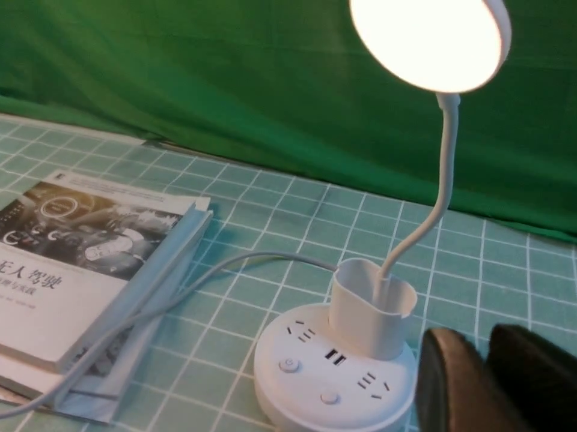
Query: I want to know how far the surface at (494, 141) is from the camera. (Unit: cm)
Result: The camera is 61.7 centimeters from the surface at (494, 141).
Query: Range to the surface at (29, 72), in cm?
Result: Close to 81.6 centimeters.
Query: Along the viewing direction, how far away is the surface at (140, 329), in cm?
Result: It's about 49.0 centimeters away.
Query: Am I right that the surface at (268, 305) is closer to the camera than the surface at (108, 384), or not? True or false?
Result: false
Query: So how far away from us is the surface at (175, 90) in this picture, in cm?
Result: 73.1 centimeters.
